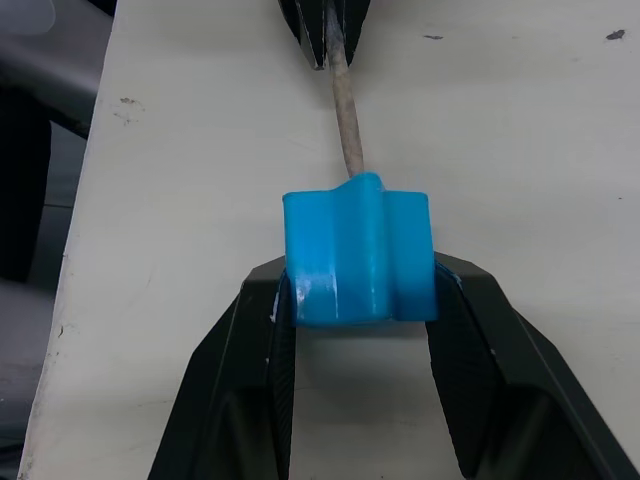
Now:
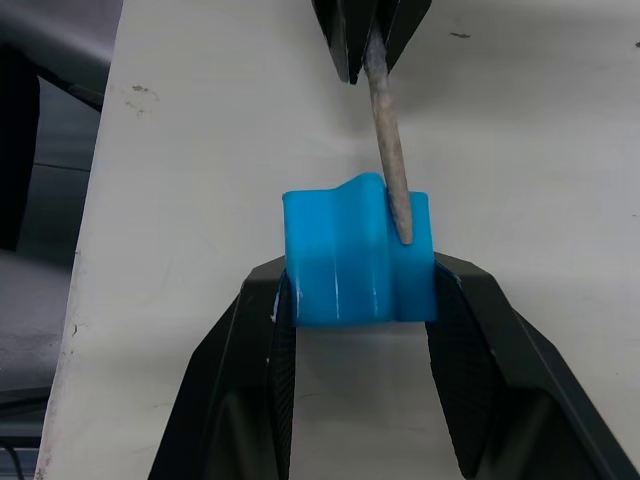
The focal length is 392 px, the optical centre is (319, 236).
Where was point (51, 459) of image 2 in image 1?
[34, 463]
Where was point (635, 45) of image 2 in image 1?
[606, 38]
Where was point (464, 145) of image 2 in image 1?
[442, 136]
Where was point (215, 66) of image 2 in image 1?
[199, 77]
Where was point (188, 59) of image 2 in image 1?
[173, 72]
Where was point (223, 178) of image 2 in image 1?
[207, 179]
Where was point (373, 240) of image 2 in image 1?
moved
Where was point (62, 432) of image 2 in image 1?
[46, 435]
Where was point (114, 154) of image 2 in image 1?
[102, 162]
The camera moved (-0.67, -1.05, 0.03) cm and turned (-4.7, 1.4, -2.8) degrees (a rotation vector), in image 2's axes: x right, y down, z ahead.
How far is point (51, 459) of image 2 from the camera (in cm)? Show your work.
Match in image 1: (34, 463)
Lens distortion: small
Corrected for the turn = (34, 463) rotated by (4.7, -1.4, 2.8) degrees = (22, 412)
Shift in y = 412 - 459 = -47 px
Pixels from centre = 412 - 236 = 176 px
Depth = (focal length · move down - pixels from centre · move ahead) / shift = (392 · (-1.05) - 176 · 0.03) / (-47) = (-411.6 - 5.28) / (-47) = -416.88 / (-47) = 8.9 cm
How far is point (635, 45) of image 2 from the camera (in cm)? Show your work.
Match in image 1: (606, 38)
Lens distortion: too large to triangulate
Depth ≈ 12.4 cm
